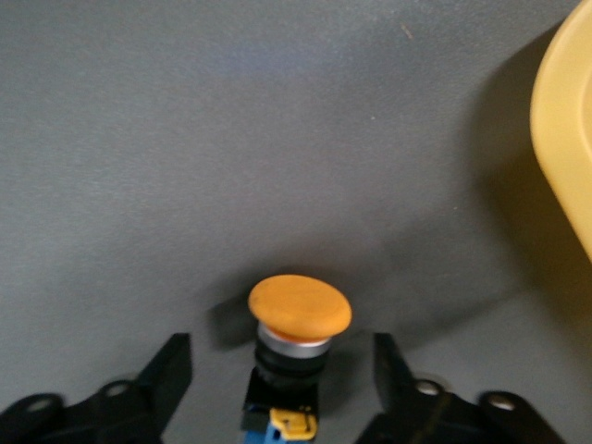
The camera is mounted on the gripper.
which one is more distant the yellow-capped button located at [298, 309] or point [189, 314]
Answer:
Looks like point [189, 314].
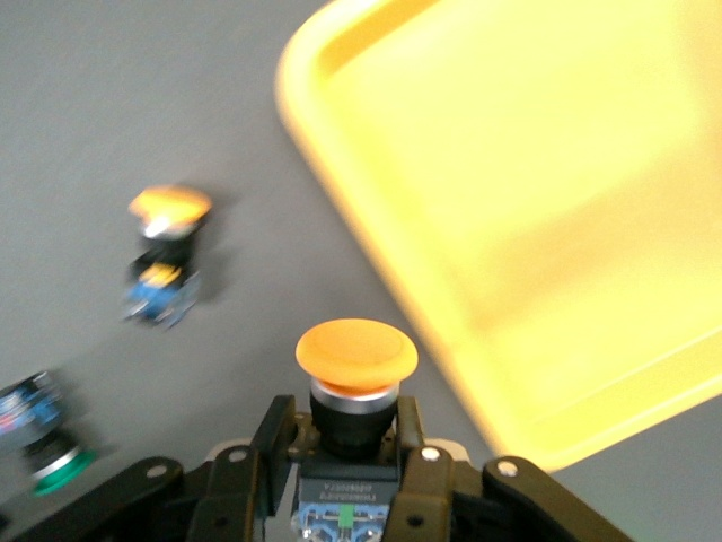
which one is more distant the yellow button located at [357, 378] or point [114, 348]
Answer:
Looks like point [114, 348].
